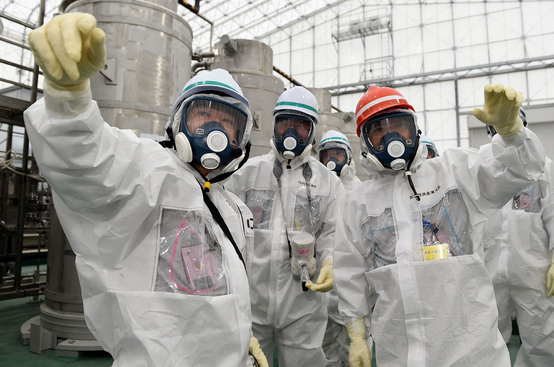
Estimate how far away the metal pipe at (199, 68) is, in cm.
468.0
